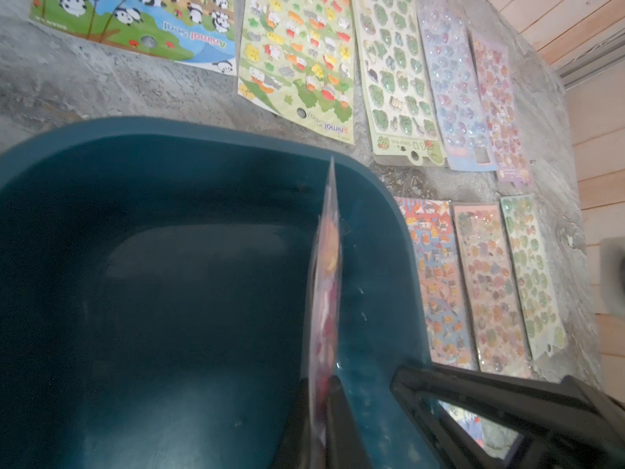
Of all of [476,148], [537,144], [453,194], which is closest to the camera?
[453,194]

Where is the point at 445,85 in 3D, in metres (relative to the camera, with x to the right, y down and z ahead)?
(0.147, -0.153, 0.288)

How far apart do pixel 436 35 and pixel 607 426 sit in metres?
0.341

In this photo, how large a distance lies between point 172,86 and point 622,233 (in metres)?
0.689

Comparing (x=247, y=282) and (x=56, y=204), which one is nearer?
(x=56, y=204)

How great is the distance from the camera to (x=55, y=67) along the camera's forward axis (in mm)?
132

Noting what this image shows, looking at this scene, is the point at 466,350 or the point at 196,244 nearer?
the point at 196,244

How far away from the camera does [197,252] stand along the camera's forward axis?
142 mm

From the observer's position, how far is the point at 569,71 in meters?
0.497

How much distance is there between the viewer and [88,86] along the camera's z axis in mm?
137

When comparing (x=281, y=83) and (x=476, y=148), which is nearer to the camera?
(x=281, y=83)

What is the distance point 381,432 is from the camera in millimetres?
141

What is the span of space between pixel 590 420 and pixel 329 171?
13.4 centimetres

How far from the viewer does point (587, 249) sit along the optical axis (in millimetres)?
438

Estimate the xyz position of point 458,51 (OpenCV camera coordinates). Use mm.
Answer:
(175, -205, 313)

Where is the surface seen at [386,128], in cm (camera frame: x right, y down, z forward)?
(6.6, -8.7, 23.4)

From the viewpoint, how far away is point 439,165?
0.871ft

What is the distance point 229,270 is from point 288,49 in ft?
0.516

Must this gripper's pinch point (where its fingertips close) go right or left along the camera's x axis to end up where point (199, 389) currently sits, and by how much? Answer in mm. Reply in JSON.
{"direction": "left", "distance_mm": 61}

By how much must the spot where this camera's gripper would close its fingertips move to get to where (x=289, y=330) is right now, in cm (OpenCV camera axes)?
(-1.7, 0.3, 6.7)

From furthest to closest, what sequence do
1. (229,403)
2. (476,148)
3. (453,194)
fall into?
1. (476,148)
2. (453,194)
3. (229,403)

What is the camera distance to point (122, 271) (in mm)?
127

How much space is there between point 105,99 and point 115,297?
95 mm

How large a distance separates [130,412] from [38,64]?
0.158 meters

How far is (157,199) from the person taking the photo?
0.416 feet

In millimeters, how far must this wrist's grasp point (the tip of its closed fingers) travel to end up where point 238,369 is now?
69

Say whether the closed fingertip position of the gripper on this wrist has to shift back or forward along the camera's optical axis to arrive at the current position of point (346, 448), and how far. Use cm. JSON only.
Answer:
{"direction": "back", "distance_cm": 3.2}
